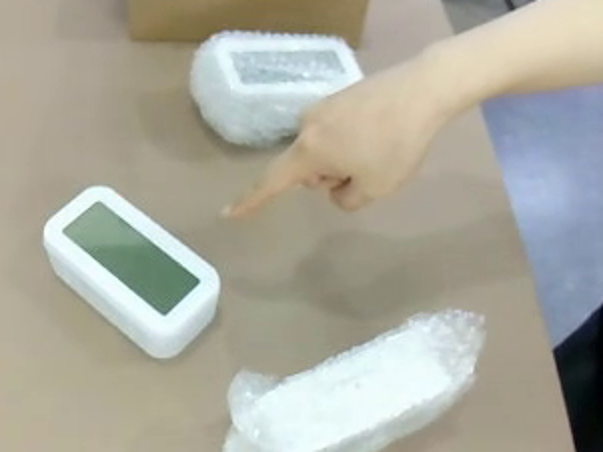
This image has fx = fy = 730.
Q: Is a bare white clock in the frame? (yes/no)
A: yes
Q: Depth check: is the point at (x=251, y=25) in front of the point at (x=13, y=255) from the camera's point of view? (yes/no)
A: no
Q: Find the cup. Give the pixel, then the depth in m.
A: I can't spot any cup.
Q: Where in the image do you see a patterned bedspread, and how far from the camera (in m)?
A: I don't see any patterned bedspread in this image.
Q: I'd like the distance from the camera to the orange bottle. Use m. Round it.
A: This image doesn't seem to have an orange bottle in it.
